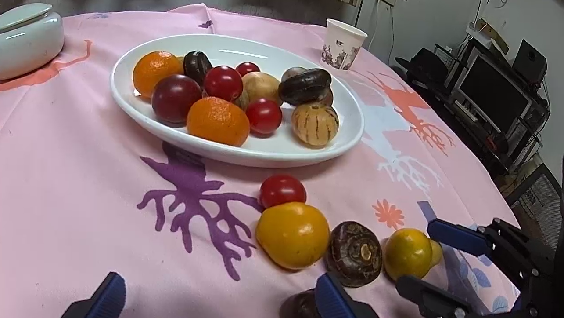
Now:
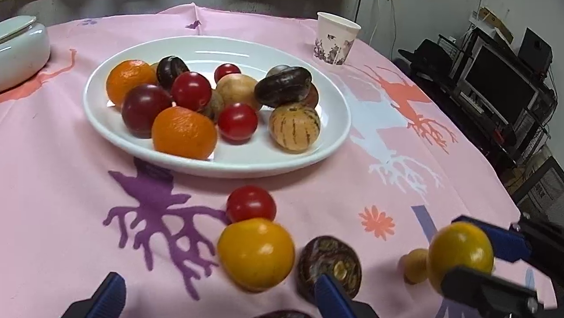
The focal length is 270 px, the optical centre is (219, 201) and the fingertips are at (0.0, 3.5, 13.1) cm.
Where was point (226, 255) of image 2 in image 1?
[267, 236]
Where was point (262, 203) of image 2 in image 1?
[294, 189]
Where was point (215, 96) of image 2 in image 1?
[243, 91]
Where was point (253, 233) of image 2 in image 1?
[292, 215]
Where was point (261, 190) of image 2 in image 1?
[292, 178]
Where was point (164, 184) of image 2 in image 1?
[197, 171]
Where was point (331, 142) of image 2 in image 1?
[348, 139]
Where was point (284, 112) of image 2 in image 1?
[307, 109]
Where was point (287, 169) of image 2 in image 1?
[311, 161]
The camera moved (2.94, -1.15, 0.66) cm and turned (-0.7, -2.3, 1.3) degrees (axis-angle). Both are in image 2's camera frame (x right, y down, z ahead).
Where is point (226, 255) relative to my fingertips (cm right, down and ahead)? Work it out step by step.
In image 1: (267, 236)
Lens distortion: small
Corrected for the turn = (267, 236) rotated by (0.7, 2.3, -1.3) degrees = (279, 232)
Shift in x = 279 − 226 = 53 px
Pixels from centre = 279 − 219 = 60 px
Depth = (focal length × move right − pixels from centre × move ahead) / shift = (270 × 2.94 − 60 × 0.66) / 53 = (793.8 − 39.6) / 53 = 754.2 / 53 = 14.2 cm
Right of the camera = (x − centre x) × depth / focal length = (226 − 219) × 14.2 / 270 = 0.4 cm
Down from the camera = (y − centre y) × depth / focal length = (255 − 201) × 14.2 / 270 = 2.8 cm
From the fingertips = (right, down, depth) − fingertips = (0.4, 2.8, 14.2) − (0.0, 3.5, 13.1) = (0.4, -0.7, 1.1) cm
If I closed now, would that point be between the fingertips? maybe
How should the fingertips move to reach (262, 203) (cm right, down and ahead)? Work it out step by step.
In image 1: (294, 189)
Lens distortion: small
Corrected for the turn = (294, 189) rotated by (0.7, 2.3, -1.3) degrees = (306, 184)
Shift in x = 306 − 262 = 44 px
Pixels from centre = 306 − 219 = 87 px
Depth = (focal length × move right − pixels from centre × move ahead) / shift = (270 × 2.94 − 87 × 0.66) / 44 = (793.8 − 57.42) / 44 = 736.38 / 44 = 16.7 cm
Right of the camera = (x − centre x) × depth / focal length = (262 − 219) × 16.7 / 270 = 2.7 cm
Down from the camera = (y − centre y) × depth / focal length = (203 − 201) × 16.7 / 270 = 0.1 cm
From the fingertips = (right, down, depth) − fingertips = (2.7, 0.1, 16.7) − (0.0, 3.5, 13.1) = (2.7, -3.4, 3.6) cm
If I closed now, would that point be between the fingertips? no
